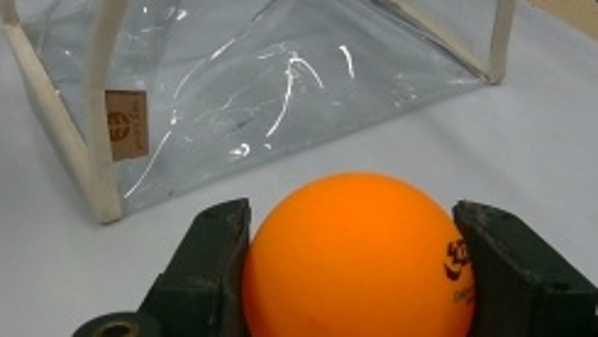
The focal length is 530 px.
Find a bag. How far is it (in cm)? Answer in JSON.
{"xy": [225, 40], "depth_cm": 35.5}
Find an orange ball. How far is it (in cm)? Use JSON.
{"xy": [357, 282], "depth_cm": 6.8}
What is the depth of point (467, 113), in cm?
31.0
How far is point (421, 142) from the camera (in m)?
0.291
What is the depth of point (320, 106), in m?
0.310
